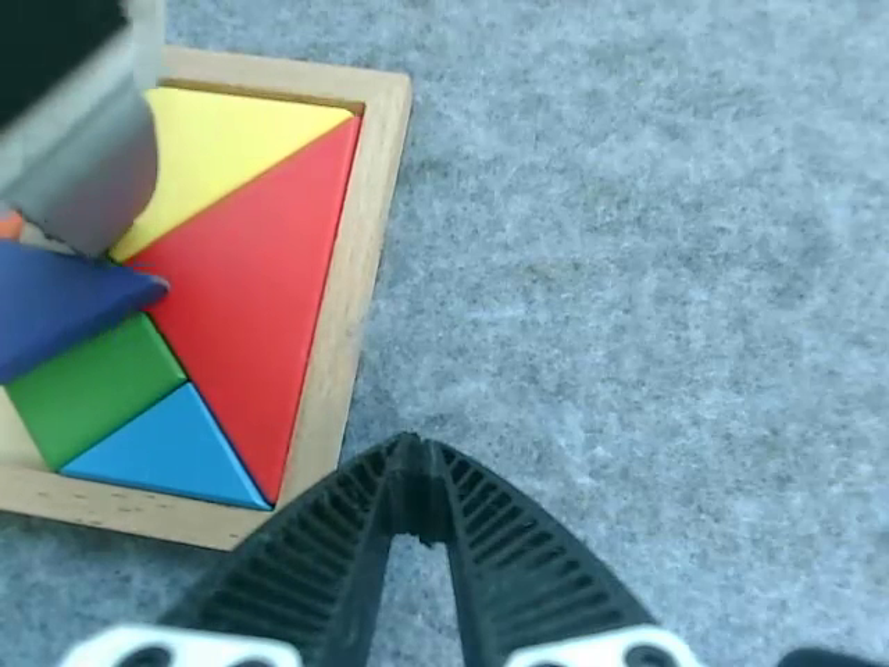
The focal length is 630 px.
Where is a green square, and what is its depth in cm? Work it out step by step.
Pixel: (81, 395)
Edges: (28, 430), (163, 340)
Apparent size = sqrt((163 - 28)^2 + (430 - 340)^2) = 162 px
Real size ≈ 3.4 cm
Distance from the camera = focal length * real size / apparent size = 630 * 3.4 / 162 = 13.2 cm
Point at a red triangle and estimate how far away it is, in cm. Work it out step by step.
Pixel: (245, 264)
Edges: (163, 277), (317, 311)
Apparent size = sqrt((317 - 163)^2 + (311 - 277)^2) = 158 px
Real size ≈ 3.7 cm
Distance from the camera = focal length * real size / apparent size = 630 * 3.7 / 158 = 14.8 cm
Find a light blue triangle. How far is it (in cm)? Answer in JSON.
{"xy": [174, 452], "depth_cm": 13.5}
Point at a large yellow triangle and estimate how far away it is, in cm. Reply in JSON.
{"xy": [220, 139], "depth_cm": 15.4}
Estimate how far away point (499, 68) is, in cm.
16.7
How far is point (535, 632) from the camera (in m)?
0.074
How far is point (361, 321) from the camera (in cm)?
14.5
